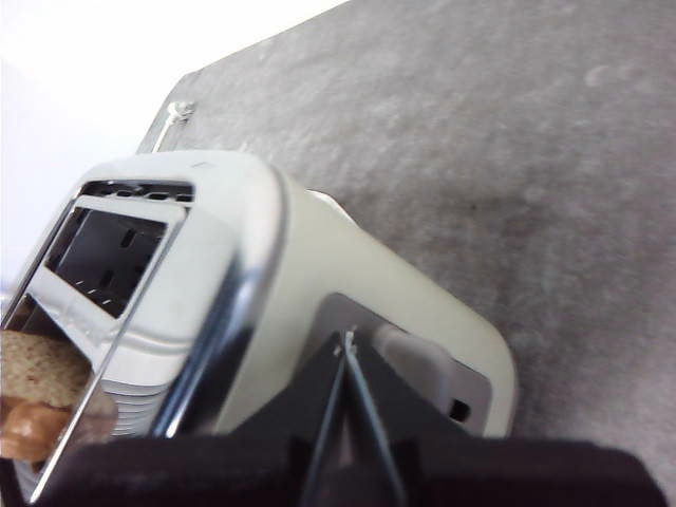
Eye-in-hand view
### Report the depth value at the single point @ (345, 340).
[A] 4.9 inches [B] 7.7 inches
[A] 4.9 inches

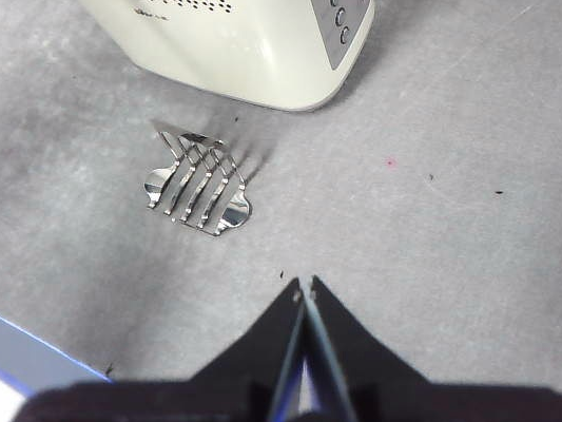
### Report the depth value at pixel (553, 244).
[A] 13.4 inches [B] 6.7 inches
[A] 13.4 inches

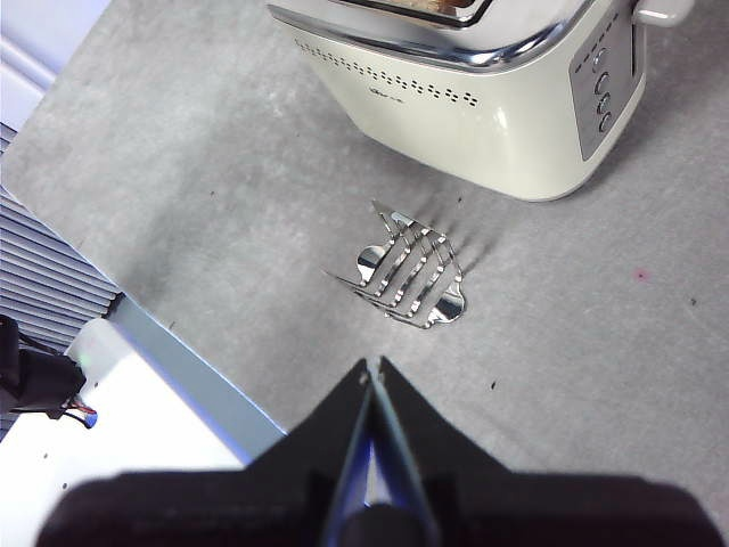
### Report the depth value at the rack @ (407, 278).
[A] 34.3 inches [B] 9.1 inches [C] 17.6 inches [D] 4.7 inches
[C] 17.6 inches

